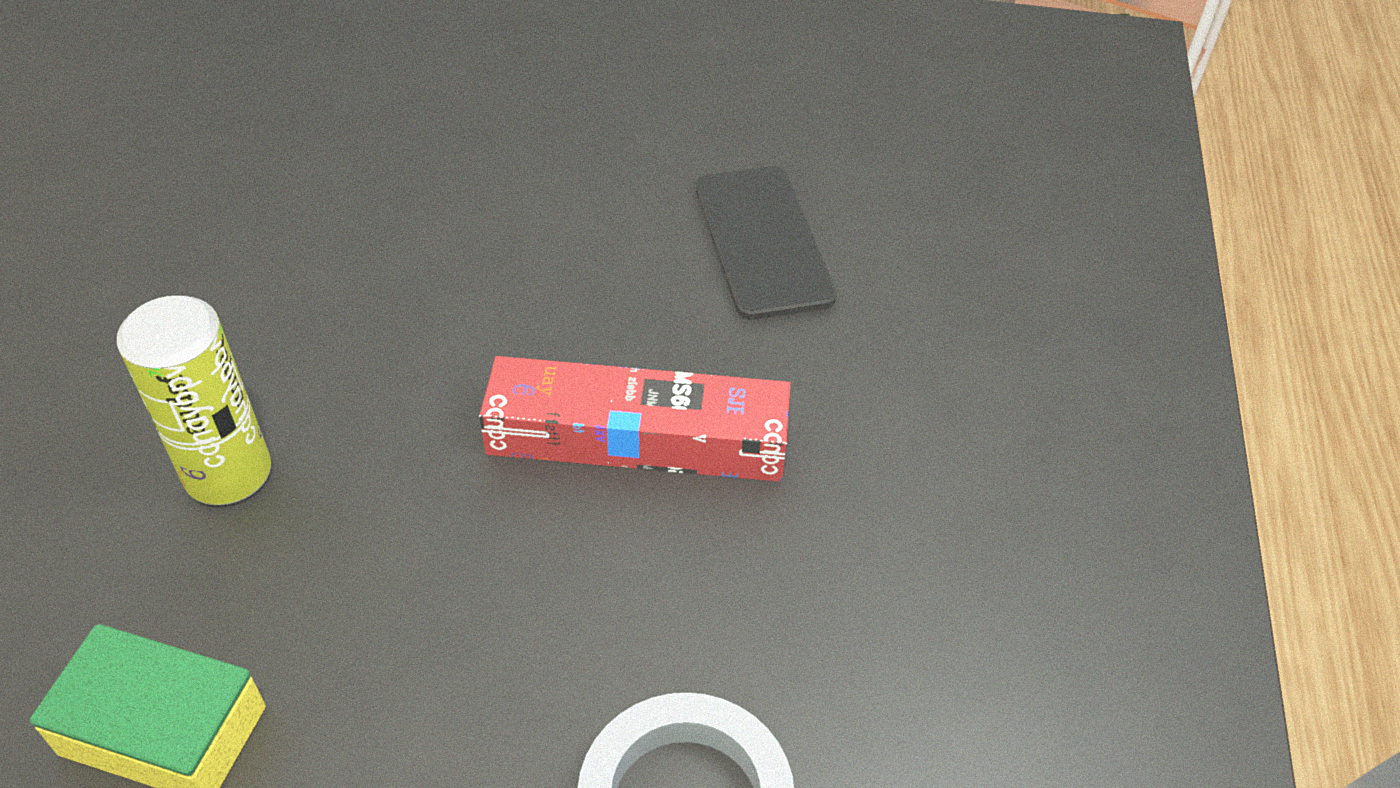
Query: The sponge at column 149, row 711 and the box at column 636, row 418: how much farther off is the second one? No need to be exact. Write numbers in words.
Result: Thirteen centimetres.
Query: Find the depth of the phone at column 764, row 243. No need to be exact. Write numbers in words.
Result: Ninety-three centimetres.
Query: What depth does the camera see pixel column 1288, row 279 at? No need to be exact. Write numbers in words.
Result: One hundred eighty-five centimetres.
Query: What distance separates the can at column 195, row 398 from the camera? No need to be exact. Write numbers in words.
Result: Seventy-one centimetres.
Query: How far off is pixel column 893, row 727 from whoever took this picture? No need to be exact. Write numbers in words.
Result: Seventy centimetres.
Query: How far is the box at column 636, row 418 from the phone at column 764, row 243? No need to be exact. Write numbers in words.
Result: Twenty-one centimetres.
